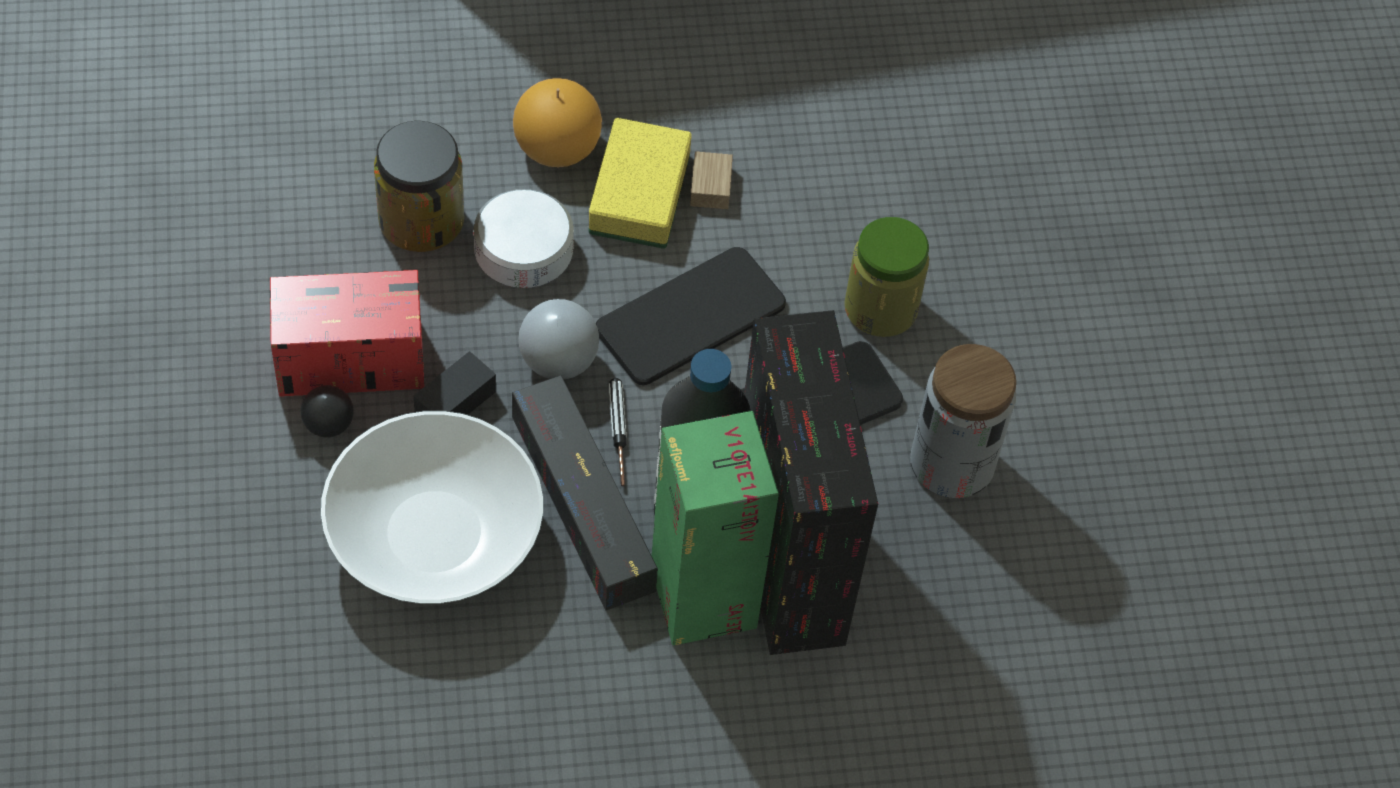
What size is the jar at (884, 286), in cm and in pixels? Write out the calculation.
Physical size ≈ 10.5 cm
Edges: (874, 335), (900, 218)
Size in pixels = √((900 - 874)² + (335 - 218)²) = 120 px
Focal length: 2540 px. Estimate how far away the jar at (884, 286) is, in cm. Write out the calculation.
Depth = focal length × physical size / size in pixels = 2540 × 10.5 / 120 = 222.2 cm
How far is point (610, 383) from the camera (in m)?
2.112
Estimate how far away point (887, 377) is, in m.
2.131
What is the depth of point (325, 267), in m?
2.169
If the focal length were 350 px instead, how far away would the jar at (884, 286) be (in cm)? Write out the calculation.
Depth = focal length × physical size / size in pixels = 350 × 10.5 / 120 = 30.6 cm
